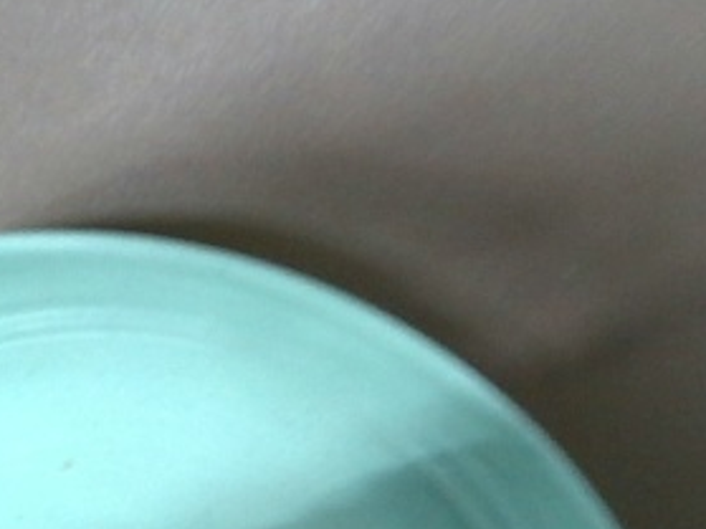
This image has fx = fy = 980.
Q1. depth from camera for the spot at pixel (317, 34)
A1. Close to 16.2 cm.

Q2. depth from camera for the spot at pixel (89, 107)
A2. Close to 16.5 cm.

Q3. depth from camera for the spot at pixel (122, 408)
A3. Close to 16.8 cm.

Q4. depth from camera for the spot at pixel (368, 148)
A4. Close to 16.5 cm.

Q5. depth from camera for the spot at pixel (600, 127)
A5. Close to 16.3 cm.

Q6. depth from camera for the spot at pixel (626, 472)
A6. Close to 17.4 cm.

